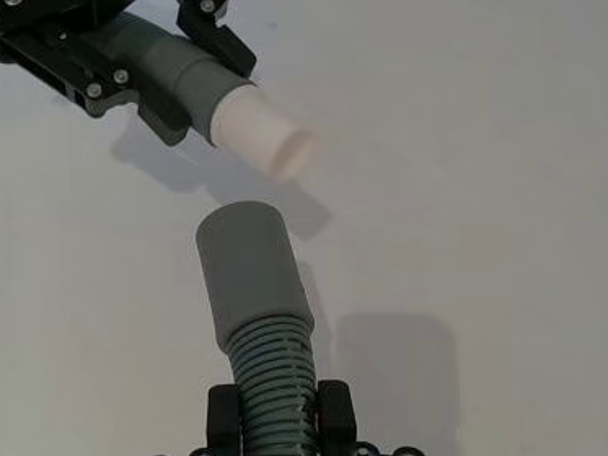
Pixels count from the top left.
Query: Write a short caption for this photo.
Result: Two black grippers hold grey hose ends near each other over a pale surface.
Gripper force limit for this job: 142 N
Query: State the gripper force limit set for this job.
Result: 142 N
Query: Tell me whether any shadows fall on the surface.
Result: Yes, they do.
Query: Could you estimate how far the collar @ (248, 264) is from the camera? (in cm) Digits only.
Result: 17
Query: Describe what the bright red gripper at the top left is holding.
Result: The gripper at the top left is black, not bright red, and it holds a grey tube with a pale, pinkish-white end.
Query: Between the spot at (517, 222) and the spot at (157, 98), which is further from where the shot was taken?
Result: spot at (517, 222)
Query: If you measured straight from the collar @ (248, 264) to the spot at (364, 233) with a ruler, what would you get? (in cm) Digits only.
Result: 17
